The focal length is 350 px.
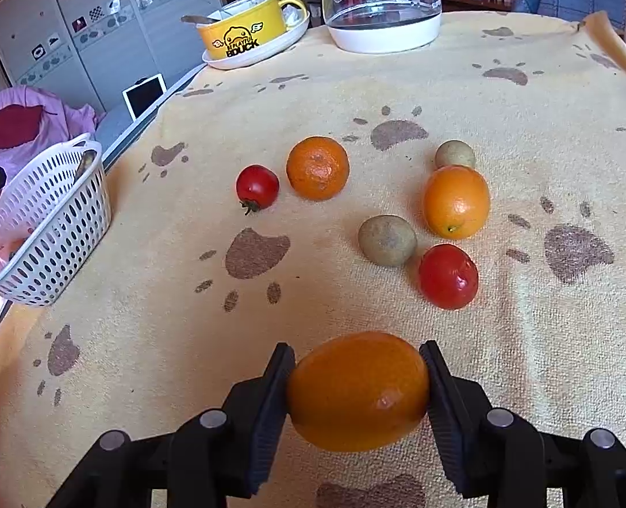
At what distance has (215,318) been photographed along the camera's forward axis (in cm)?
19.3

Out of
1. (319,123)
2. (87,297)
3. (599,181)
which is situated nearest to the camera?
(599,181)

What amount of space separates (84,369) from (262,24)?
0.48 metres

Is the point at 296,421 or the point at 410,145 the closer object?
the point at 296,421

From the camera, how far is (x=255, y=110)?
13.25 inches

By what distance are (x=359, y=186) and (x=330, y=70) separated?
209 mm

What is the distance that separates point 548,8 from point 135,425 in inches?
54.04

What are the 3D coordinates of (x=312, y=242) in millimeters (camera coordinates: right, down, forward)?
(0, -7, 210)

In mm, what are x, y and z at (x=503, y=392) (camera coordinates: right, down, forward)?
(79, 59, 125)

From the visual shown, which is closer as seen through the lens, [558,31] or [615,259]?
[615,259]

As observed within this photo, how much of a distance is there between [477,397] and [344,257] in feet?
0.40

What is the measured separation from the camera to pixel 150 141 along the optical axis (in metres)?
0.37

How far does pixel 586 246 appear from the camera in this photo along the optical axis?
15.3 cm

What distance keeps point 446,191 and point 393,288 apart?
0.185 ft

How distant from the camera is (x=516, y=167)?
20.3 centimetres

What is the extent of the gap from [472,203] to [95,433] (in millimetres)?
246

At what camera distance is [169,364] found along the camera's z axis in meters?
0.18

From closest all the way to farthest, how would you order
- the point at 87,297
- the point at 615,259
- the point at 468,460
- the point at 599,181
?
1. the point at 468,460
2. the point at 615,259
3. the point at 599,181
4. the point at 87,297

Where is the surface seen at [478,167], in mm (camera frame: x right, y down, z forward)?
(109, -59, 212)

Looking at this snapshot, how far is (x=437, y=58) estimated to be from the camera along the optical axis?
1.069ft

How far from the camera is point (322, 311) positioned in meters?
0.18

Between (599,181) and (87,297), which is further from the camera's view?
(87,297)

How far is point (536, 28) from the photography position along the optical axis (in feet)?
1.14
